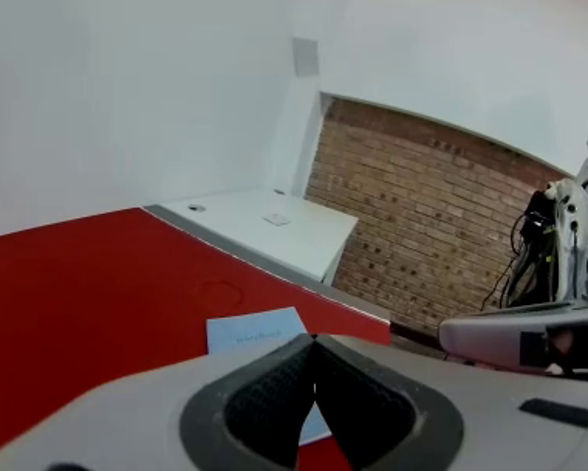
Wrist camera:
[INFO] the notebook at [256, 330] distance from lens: 359 millimeters.
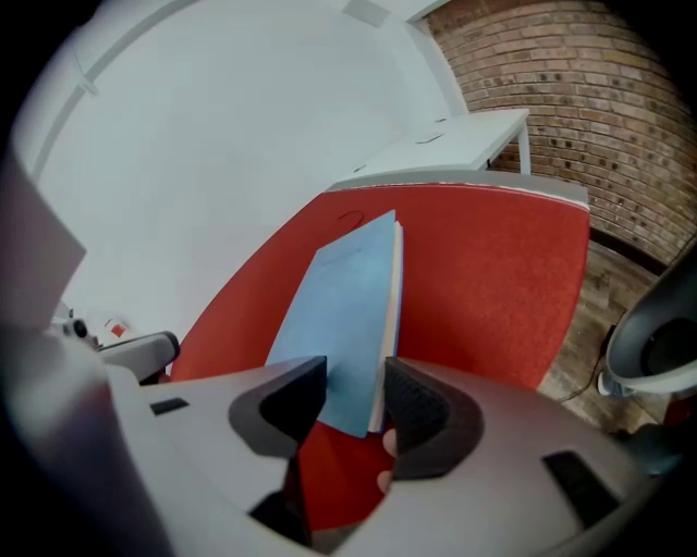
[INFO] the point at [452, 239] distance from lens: 159 millimeters.
